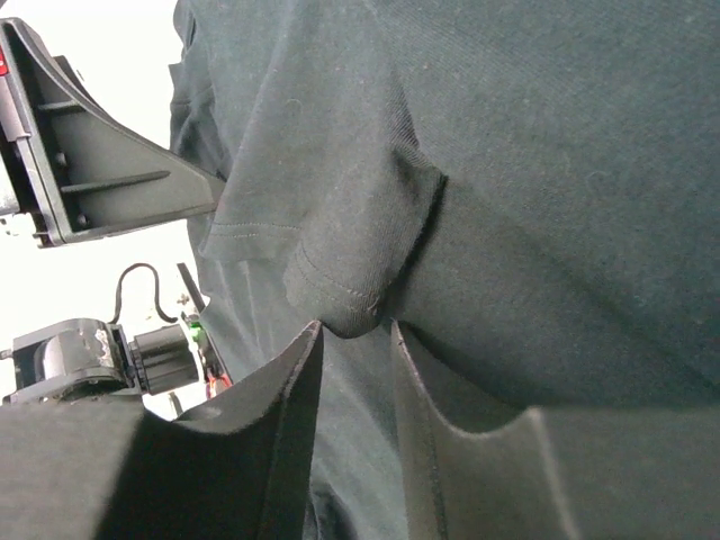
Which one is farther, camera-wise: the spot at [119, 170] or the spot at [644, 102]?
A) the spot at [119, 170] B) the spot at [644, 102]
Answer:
A
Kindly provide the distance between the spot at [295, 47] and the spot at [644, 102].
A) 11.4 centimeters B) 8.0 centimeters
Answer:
A
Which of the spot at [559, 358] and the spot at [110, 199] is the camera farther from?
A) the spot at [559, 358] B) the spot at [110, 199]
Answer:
B
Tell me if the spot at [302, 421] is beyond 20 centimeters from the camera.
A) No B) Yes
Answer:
A
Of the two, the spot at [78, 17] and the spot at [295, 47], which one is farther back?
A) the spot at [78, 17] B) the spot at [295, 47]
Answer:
A
